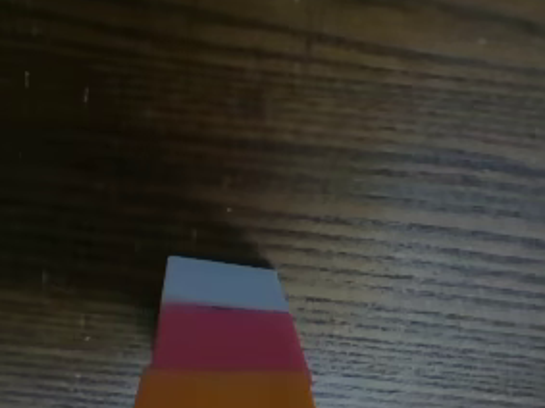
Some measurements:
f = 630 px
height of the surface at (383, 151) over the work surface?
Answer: roughly 0.0 centimetres
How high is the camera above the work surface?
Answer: roughly 14.1 centimetres
